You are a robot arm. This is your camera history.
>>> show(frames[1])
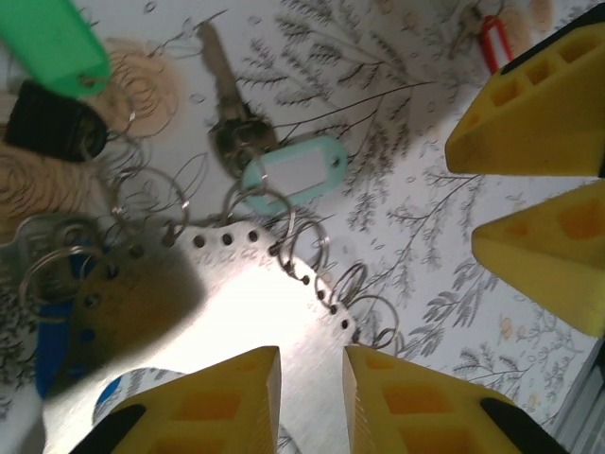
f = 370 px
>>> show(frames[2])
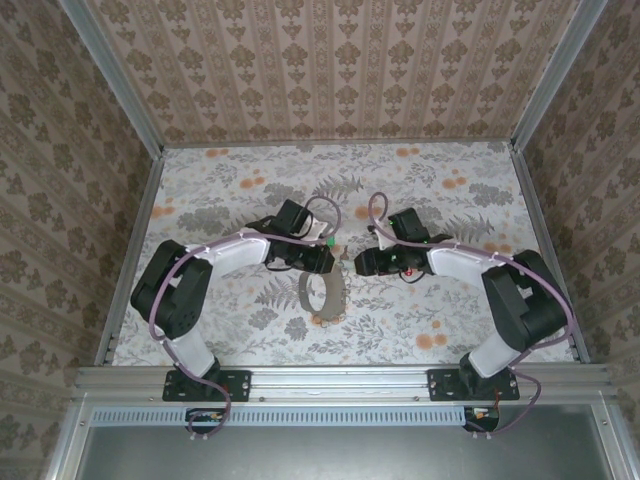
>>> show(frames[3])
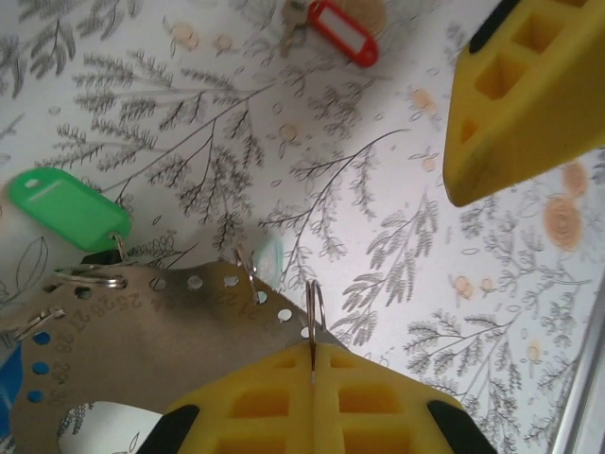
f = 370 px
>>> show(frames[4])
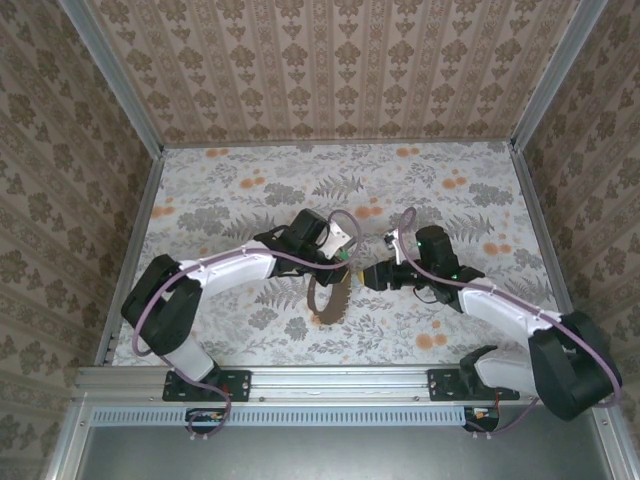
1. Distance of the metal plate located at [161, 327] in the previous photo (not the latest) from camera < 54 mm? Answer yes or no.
no
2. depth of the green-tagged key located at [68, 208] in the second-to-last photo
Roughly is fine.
139 mm
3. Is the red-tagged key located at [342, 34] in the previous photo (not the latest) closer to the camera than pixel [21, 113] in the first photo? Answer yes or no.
no
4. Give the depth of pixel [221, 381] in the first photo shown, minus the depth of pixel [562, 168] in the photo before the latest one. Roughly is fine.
-198 mm
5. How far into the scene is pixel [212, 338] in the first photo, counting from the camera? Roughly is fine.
128 mm
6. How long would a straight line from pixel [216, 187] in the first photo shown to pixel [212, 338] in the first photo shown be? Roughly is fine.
52 mm
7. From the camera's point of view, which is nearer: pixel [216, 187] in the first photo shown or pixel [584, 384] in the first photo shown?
pixel [216, 187] in the first photo shown
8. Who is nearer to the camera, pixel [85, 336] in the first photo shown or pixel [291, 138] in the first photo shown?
pixel [85, 336] in the first photo shown
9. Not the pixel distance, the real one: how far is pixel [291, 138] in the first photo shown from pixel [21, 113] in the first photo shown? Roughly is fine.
84 mm
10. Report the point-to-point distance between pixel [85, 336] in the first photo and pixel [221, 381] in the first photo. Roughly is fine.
59 mm
